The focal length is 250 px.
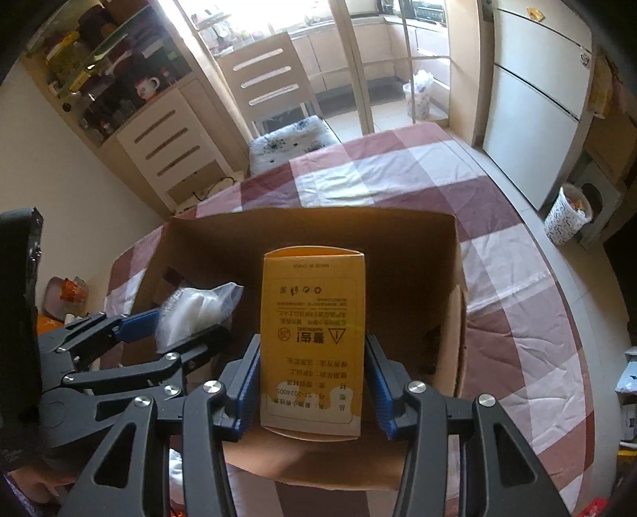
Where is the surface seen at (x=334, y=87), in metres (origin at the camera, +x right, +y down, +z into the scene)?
(0.152, -1.352, 1.370)

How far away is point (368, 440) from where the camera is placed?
0.486 feet

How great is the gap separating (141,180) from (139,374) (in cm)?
128.3

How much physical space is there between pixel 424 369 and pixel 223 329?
13.4 centimetres

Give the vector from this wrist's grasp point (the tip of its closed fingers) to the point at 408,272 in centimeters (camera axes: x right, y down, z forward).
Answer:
(7.6, -3.9, 5.8)

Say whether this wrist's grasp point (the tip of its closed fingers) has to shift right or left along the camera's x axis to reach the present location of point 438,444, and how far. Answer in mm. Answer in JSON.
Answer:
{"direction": "right", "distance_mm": 34}

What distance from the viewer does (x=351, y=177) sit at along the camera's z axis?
1.222ft

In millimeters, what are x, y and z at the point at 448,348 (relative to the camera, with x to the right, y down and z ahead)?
(69, 37, 107)

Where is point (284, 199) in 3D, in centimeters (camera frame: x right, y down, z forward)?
(-4.8, -12.6, 39.0)

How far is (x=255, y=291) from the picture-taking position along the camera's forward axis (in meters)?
0.311

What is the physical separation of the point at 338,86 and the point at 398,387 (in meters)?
1.915

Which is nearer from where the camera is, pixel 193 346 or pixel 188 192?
pixel 193 346

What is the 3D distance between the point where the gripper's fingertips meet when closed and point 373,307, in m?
0.134

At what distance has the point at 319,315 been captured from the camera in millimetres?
98

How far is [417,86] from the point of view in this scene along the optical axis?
119.4 cm

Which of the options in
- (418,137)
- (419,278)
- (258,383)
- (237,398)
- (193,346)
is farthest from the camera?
(418,137)

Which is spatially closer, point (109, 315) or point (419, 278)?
point (419, 278)

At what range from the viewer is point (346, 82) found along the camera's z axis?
1360 millimetres

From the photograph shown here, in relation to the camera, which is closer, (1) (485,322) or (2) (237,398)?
(2) (237,398)

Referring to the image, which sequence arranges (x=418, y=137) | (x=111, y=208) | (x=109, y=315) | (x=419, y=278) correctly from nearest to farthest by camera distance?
(x=419, y=278) < (x=418, y=137) < (x=109, y=315) < (x=111, y=208)

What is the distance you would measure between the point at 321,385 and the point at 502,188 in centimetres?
158.0

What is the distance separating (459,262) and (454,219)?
2.7cm

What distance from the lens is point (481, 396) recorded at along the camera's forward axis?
6.6 centimetres

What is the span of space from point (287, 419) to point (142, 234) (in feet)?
4.371

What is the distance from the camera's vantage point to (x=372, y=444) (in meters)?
0.140

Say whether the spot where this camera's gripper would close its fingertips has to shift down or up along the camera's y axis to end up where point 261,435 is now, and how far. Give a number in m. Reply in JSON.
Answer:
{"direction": "down", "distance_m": 0.077}

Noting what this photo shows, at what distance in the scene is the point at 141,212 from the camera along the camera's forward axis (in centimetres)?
105.7
